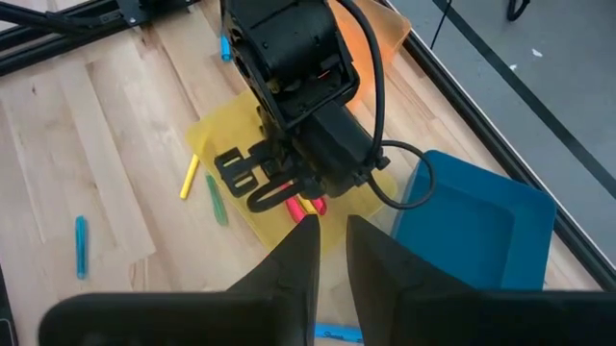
what is distance of the surface at <60, 135> to the camera
Measure in cm. Tell me briefly.
Close to 50.2 centimetres.
Please determine whether the surface at <226, 51> is closer to the camera than the surface at <302, 101>. Yes or no?
No
What depth would a depth sensor at the camera report for the surface at <460, 246> (cm)? Tell me briefly.
45.8 centimetres or so.
